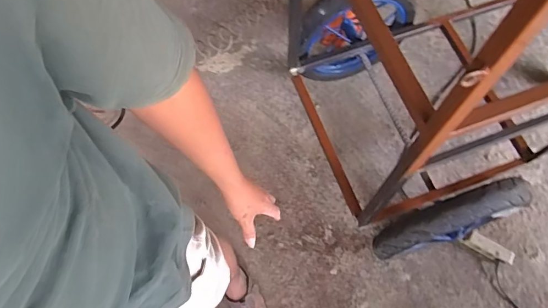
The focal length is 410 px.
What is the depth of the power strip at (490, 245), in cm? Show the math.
Edges: (466, 236), (513, 261)
Physical size ≈ 18.7 cm
Size in the image = √((513 − 466)² + (261 − 236)²) = 53 px
Distance = focal length × physical size ÷ size in the image = 410 × 18.7 ÷ 53 = 144.7 cm
